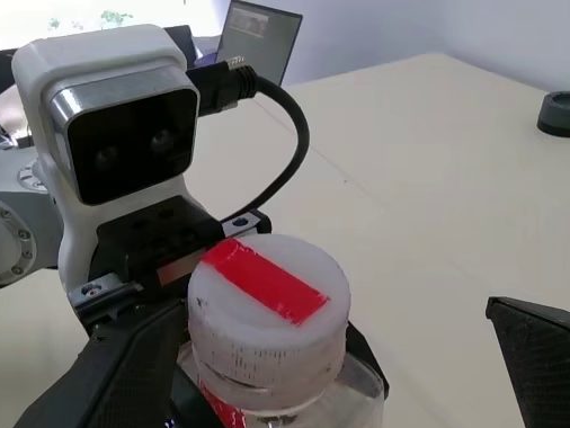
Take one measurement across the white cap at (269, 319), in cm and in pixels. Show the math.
Real span ~ 4.5 cm
Endpoints: (269, 234), (269, 409)
Apparent span = 409 - 234 = 175 px
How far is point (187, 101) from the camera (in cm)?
13.1
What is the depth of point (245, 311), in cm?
9.9
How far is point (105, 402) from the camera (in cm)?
6.2
